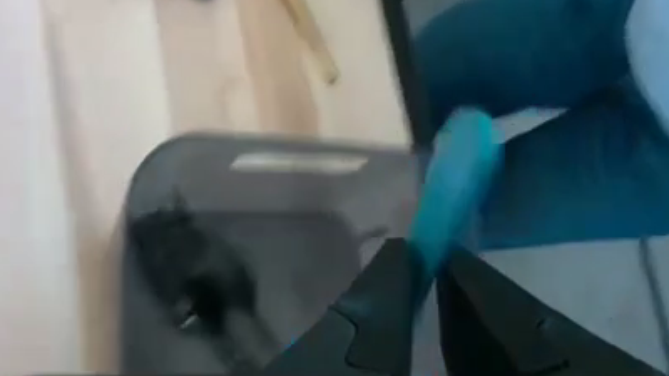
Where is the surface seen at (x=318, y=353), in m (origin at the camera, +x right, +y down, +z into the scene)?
(-0.002, 0.019, 0.063)

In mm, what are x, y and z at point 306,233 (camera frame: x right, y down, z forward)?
(-13, 23, 279)

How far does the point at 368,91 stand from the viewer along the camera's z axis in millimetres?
321

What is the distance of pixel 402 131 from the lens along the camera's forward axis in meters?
0.328

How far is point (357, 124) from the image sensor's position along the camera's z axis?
0.311 m

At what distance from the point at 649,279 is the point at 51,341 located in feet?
6.638

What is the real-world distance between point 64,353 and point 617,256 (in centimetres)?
187.7

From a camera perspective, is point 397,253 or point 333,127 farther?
point 333,127

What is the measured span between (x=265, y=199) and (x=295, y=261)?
1.35 inches

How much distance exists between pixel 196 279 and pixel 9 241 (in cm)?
7.2

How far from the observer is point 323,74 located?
0.305 meters

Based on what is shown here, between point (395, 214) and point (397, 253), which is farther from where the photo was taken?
point (395, 214)

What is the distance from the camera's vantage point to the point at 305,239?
0.913ft

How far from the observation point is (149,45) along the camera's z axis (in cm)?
25.8

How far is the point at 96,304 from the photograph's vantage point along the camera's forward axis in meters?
0.226

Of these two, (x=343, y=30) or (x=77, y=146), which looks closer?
(x=77, y=146)

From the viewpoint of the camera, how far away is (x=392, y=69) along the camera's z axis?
334 mm
